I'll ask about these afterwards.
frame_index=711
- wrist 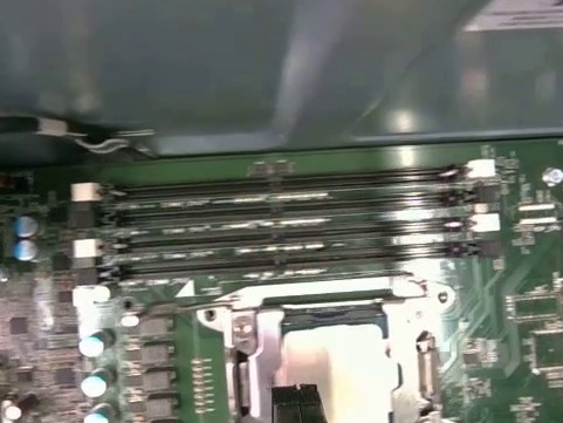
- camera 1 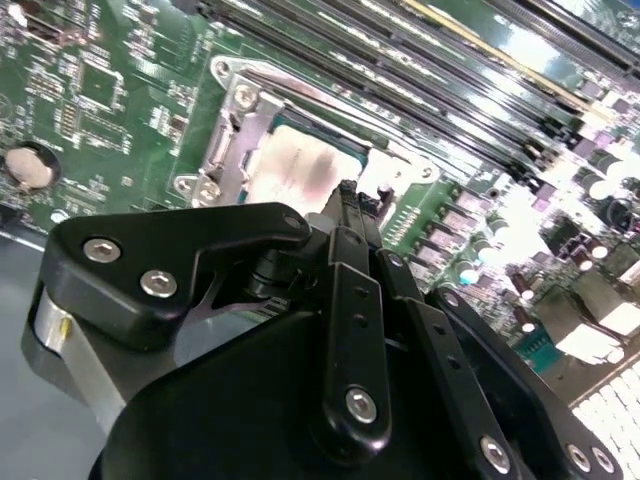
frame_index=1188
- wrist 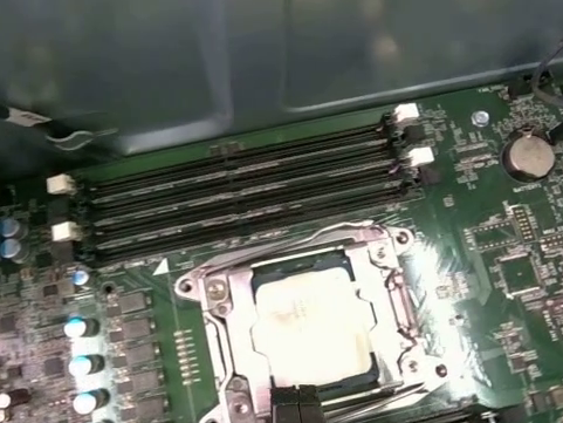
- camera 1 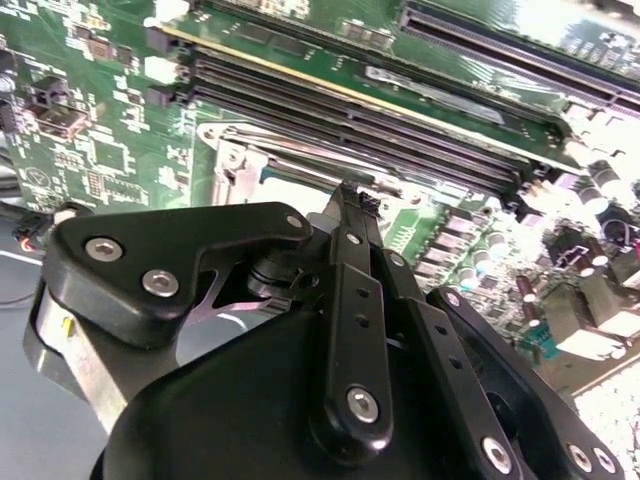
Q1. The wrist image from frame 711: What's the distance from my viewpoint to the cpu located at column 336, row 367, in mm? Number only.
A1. 177

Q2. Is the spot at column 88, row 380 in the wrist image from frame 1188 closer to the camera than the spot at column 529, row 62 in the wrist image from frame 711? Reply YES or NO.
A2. NO.

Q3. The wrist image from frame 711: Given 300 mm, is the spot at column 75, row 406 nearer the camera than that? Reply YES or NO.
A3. YES.

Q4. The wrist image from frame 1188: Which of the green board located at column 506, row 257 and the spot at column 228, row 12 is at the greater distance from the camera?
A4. green board located at column 506, row 257

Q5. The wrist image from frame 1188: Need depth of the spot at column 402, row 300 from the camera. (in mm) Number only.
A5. 189

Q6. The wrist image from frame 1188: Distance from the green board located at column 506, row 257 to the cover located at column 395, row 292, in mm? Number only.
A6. 53

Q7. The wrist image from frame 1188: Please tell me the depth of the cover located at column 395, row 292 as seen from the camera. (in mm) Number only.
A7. 189

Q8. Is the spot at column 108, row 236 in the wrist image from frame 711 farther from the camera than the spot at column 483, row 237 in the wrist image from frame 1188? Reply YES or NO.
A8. NO.

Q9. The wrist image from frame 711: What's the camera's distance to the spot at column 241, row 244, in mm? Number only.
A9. 184

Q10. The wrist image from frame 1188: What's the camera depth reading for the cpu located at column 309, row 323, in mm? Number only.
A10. 182

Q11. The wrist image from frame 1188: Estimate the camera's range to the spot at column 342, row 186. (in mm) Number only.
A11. 204

